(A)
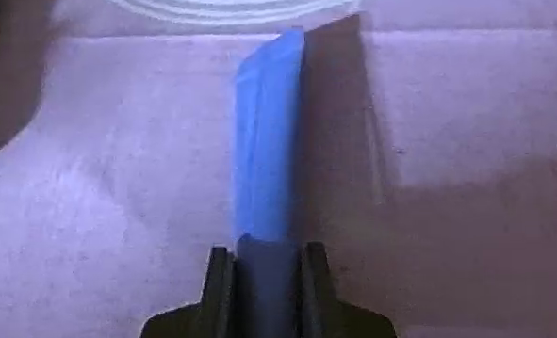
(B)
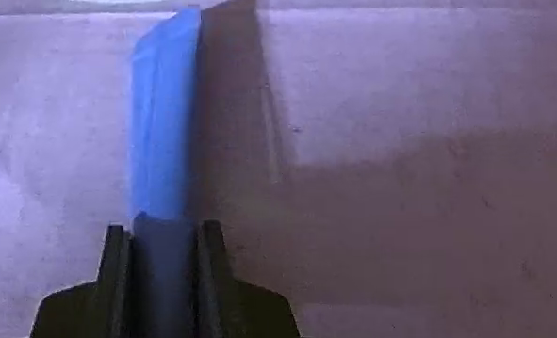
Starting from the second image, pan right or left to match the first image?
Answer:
left
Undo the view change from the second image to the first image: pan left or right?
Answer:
right
